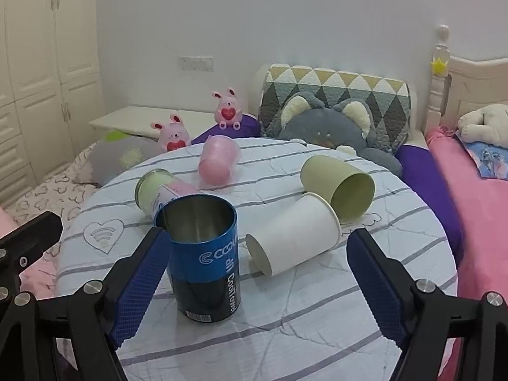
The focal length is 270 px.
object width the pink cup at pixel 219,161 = 5.9 centimeters
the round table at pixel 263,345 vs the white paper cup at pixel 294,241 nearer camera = the round table
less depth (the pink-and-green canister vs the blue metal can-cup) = the blue metal can-cup
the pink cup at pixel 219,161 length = 8.9 centimeters
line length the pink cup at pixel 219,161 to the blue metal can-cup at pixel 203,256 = 25.1 centimeters
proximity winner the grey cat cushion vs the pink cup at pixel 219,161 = the pink cup
